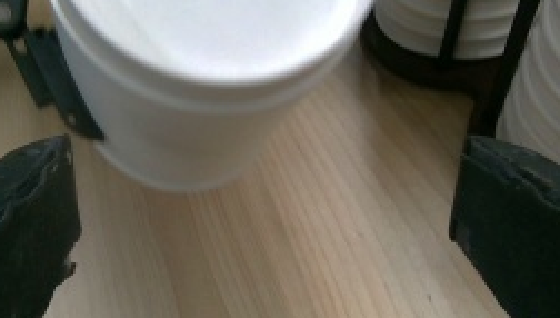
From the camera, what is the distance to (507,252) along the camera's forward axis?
0.09 m

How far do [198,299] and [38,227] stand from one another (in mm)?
159

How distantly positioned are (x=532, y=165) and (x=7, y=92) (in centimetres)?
32.1

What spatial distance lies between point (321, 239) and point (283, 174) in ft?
0.13

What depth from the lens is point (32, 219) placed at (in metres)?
0.07

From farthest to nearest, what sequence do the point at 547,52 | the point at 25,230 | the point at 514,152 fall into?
the point at 547,52, the point at 514,152, the point at 25,230

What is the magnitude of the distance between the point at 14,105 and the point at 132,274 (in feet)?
0.50

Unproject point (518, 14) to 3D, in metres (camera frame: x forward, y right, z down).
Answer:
(0.188, 0.088, -0.054)

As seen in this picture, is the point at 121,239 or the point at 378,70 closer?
the point at 121,239

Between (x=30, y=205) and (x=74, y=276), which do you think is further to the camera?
(x=74, y=276)

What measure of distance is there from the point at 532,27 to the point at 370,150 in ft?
0.30

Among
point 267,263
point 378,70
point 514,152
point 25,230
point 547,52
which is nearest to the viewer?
point 25,230

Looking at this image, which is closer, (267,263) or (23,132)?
(267,263)

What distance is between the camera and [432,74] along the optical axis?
0.844 feet

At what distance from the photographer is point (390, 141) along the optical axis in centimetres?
25.4

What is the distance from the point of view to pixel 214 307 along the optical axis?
22.2 centimetres

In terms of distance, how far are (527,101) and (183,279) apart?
16.6 centimetres

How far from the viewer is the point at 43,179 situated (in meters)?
0.08

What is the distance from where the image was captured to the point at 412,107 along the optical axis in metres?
0.26

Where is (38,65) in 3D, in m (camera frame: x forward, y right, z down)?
(0.145, -0.077, -0.030)

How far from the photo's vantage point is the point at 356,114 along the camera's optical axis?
0.866 feet

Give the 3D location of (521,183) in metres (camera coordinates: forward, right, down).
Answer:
(0.083, 0.038, 0.004)

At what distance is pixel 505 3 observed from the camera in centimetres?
22.2
